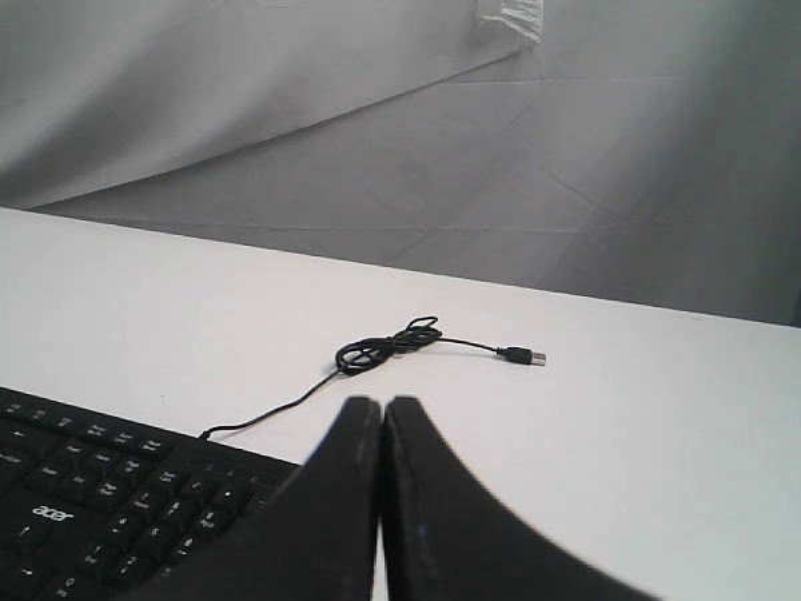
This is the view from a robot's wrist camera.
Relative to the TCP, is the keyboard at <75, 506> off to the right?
no
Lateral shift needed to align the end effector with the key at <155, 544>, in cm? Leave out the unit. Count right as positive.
-10.5
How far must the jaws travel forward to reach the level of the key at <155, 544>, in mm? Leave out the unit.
159
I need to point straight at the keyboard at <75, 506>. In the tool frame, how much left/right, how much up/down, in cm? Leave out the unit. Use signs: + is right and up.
(-15.2, -14.8)
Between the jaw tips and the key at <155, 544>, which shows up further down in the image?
the key at <155, 544>
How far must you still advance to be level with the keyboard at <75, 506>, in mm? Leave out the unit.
183
